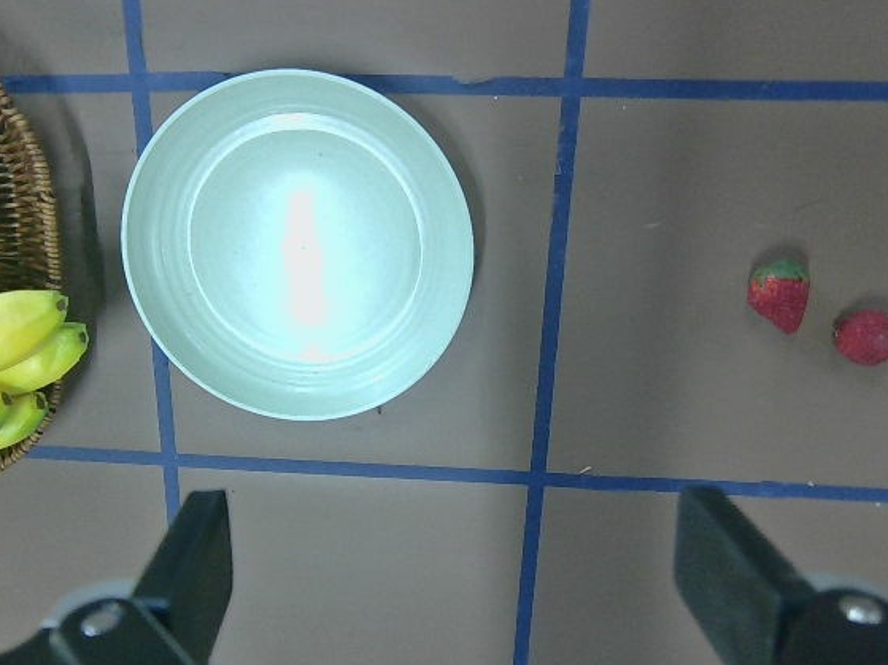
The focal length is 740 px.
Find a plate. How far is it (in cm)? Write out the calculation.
Position in the image: (299, 242)
Edges: (123, 245), (472, 245)
Apparent size = 472 - 123 = 349 px
Physical size ~ 19.5 cm
Depth = focal length * physical size / apparent size = 740 * 19.5 / 349 = 41.3 cm
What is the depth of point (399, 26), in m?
0.396
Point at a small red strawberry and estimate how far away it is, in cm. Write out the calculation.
Position in the image: (779, 284)
Edges: (771, 320), (786, 259)
Apparent size = sqrt((786 - 771)**2 + (320 - 259)**2) = 63 px
Physical size ~ 3.4 cm
Depth = focal length * physical size / apparent size = 740 * 3.4 / 63 = 39.9 cm
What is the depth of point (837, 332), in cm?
41.8
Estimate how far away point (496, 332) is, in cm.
44.4
